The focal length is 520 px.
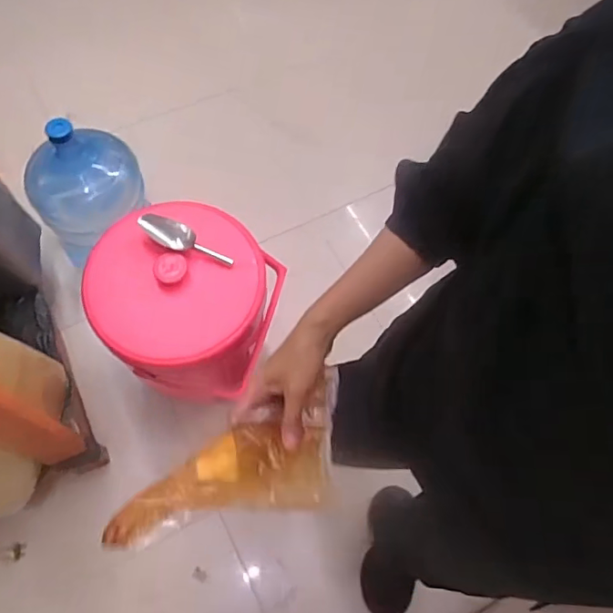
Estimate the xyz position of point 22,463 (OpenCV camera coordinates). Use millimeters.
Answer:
(-511, 280, 919)

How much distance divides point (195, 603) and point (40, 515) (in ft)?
1.266

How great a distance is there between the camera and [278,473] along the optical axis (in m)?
0.471

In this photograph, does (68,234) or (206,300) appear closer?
(206,300)

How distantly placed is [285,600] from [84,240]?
36.17 inches

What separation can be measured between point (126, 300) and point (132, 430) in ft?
1.686

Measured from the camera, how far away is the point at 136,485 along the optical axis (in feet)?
4.007

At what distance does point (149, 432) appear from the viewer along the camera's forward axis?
1.277 meters

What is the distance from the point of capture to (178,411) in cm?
132.0

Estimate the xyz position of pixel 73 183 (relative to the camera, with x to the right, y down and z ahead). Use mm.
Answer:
(-515, -273, 1104)

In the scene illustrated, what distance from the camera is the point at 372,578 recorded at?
3.707ft

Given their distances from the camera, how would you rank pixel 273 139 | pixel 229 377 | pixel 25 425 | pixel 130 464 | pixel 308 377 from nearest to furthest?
pixel 308 377 → pixel 25 425 → pixel 229 377 → pixel 130 464 → pixel 273 139

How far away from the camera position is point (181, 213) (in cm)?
95.8

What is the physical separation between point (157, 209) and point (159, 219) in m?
0.041

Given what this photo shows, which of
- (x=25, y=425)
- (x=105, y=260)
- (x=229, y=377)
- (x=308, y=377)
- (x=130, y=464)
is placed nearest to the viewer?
(x=308, y=377)

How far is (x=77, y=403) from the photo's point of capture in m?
1.165

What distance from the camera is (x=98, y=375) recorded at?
1.255m

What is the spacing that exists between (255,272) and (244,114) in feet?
4.216

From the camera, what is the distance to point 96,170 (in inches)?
44.45

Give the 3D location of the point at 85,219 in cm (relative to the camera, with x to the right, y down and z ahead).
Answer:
(-50.1, -19.9, 113.7)

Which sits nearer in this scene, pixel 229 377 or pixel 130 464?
pixel 229 377

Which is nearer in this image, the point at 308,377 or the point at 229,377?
the point at 308,377

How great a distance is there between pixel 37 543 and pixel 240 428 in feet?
2.972
